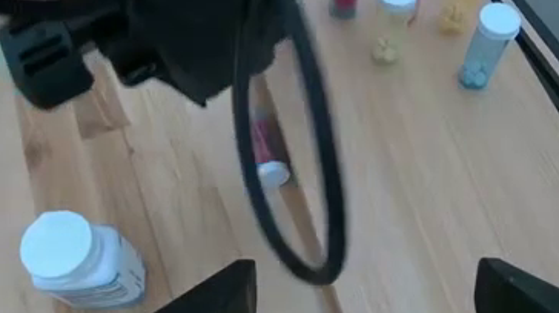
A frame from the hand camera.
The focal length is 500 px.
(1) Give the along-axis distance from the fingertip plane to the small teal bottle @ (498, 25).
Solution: 23.7 centimetres.
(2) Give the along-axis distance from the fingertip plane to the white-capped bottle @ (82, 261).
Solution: 14.3 centimetres.
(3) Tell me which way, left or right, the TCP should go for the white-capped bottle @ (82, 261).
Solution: Left.
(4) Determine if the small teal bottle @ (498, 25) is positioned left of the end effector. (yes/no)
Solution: No.
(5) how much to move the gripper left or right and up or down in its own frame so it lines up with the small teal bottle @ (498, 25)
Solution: 9.8 centimetres to the right / 4.6 centimetres up.
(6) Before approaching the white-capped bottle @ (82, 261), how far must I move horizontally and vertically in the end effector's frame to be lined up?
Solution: 14.3 centimetres to the left / 7.2 centimetres down.
